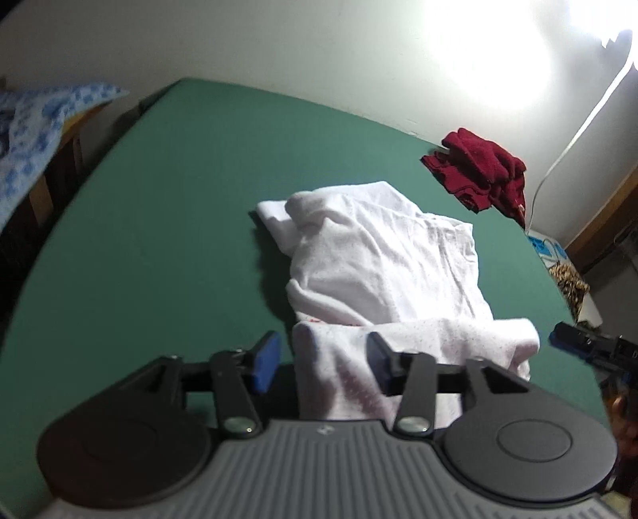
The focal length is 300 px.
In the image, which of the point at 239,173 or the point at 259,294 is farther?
the point at 239,173

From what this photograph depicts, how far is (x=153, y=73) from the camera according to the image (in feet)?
1.527

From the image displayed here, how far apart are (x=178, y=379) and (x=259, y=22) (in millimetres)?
641

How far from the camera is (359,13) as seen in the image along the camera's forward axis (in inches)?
17.23

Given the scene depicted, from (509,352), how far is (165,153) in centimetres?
42.1

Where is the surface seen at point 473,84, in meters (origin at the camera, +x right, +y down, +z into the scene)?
(0.374, -0.462, 0.572)

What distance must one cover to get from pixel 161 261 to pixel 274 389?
14.1 cm

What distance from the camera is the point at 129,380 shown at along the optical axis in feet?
0.238

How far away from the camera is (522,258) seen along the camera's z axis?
0.487 metres

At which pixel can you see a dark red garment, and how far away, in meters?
(478,171), 0.525 meters

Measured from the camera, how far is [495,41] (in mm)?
468

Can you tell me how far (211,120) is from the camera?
39.8 cm

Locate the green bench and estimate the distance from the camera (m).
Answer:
(159, 239), 0.238 m

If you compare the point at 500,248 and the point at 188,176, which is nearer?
the point at 188,176

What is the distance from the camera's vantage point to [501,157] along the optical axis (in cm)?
53.4

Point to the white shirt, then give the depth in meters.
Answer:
[382, 272], 0.261 meters

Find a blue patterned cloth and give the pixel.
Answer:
(36, 132)

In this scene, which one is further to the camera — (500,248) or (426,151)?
(426,151)

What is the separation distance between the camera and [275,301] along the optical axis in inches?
9.62

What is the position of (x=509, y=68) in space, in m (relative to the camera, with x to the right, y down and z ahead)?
(0.474, -0.515, 0.523)

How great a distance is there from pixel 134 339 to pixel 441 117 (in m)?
0.776
